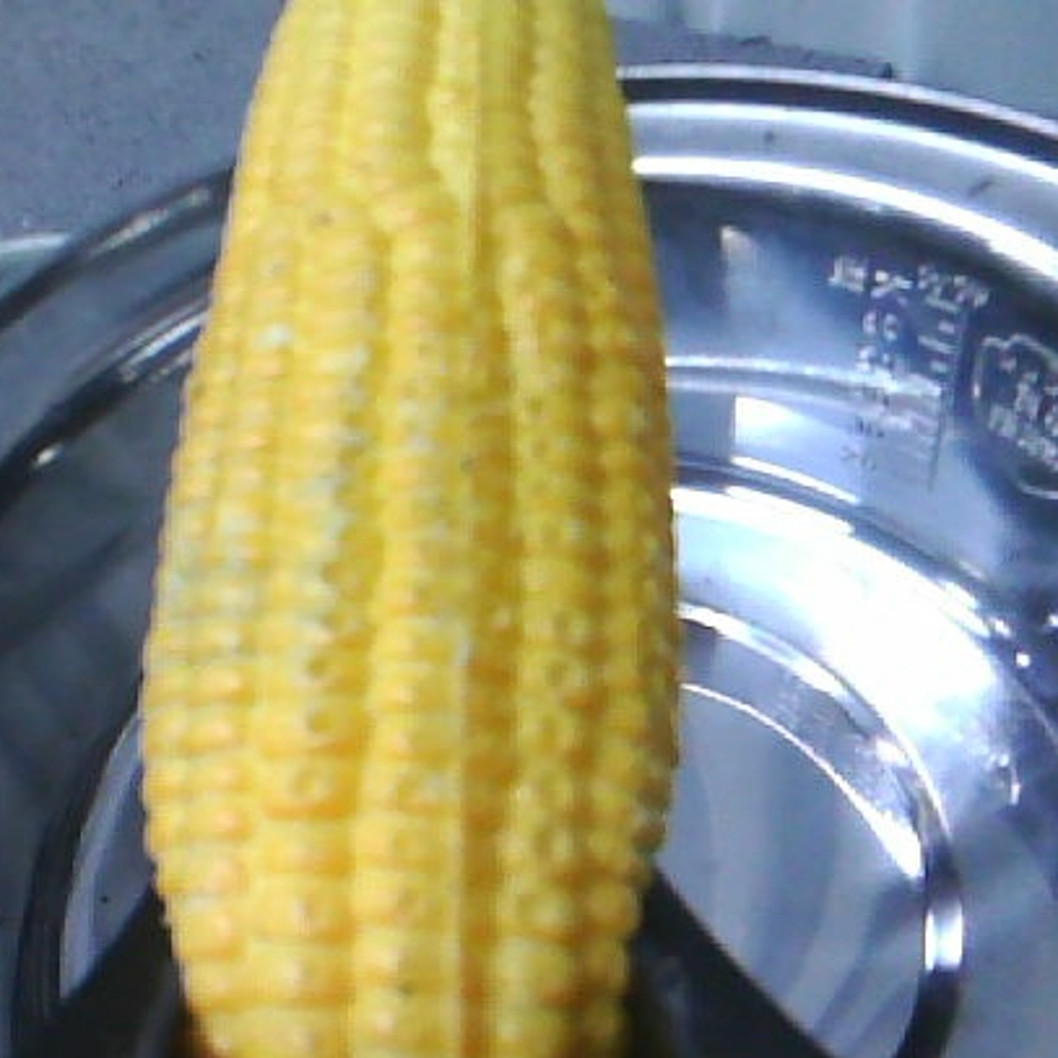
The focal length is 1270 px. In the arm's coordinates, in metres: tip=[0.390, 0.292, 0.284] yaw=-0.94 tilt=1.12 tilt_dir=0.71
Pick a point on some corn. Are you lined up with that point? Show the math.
Corn: pixel (417, 648)
Where the gripper would land if lowered straight down: (374, 942)
Gap right in the image ≈ 0.010 m
Gap up in the image ≈ -0.002 m
Image right, in the arm's axes = (cos(yaw), sin(yaw)) = (cos(-0.94), sin(-0.94)) = (0.590, -0.808)
Image up, in the arm's axes = (-sin(yaw), cos(yaw)) = (0.808, 0.590)
Move = gap right × image right + gap up × image up = 0.010 × (0.590, -0.808) + (-0.002) × (0.808, 0.590) = (0.004, -0.009) m
Goal = tip + move = (0.390, 0.292) + (0.004, -0.009) = (0.394, 0.283) m
Distance to move = √(0.004² + (-0.009)²) = 0.010 m
Lined up (within 0.02 m)? 0.010 < 0.02, so yes
